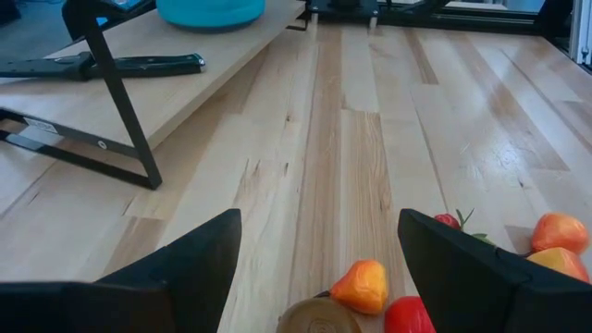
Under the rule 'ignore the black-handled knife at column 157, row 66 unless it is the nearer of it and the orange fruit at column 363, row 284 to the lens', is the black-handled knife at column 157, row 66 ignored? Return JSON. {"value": "yes"}
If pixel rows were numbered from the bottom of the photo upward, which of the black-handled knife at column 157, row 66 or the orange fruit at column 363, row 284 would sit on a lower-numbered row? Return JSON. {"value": "the orange fruit"}
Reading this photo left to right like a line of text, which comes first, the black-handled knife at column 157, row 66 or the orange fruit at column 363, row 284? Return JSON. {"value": "the black-handled knife"}
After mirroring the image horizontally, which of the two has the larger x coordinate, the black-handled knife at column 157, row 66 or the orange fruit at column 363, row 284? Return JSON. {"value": "the black-handled knife"}
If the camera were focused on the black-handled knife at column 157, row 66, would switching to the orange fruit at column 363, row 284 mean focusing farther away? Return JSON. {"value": "no"}
